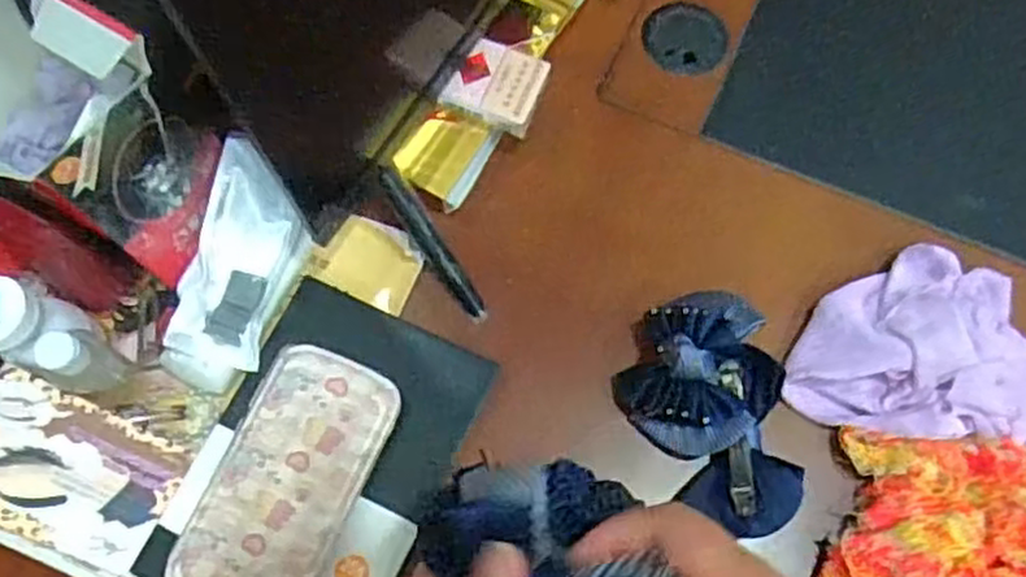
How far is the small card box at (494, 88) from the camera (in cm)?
57.7
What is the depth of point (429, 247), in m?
0.557
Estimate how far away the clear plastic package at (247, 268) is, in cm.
54.0
